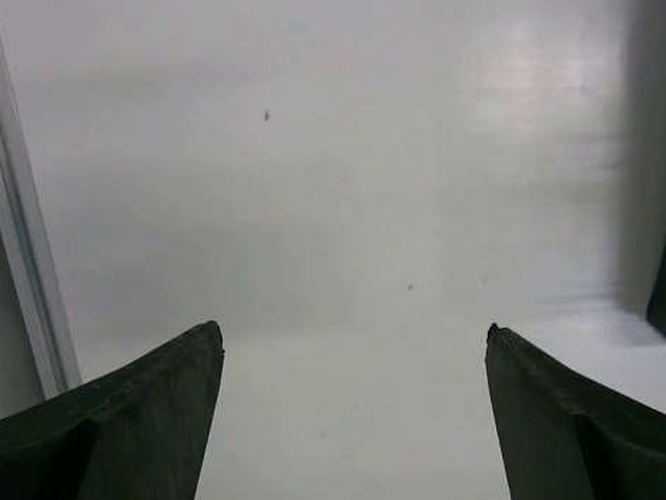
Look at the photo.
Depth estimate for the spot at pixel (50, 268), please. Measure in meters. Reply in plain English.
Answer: From the lens, the spot at pixel (50, 268) is about 0.342 m away.
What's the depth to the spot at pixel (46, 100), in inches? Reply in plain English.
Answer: The estimated depth of the spot at pixel (46, 100) from the camera is 12.4 in.
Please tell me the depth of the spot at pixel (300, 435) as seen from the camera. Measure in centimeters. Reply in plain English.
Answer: From the viewpoint of this photo, the spot at pixel (300, 435) is 36.1 cm away.
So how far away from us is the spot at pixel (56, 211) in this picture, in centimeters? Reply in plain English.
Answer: The camera is separated from the spot at pixel (56, 211) by 33.1 cm.
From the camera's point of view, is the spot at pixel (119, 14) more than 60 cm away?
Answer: No.
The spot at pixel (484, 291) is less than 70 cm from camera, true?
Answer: Yes.
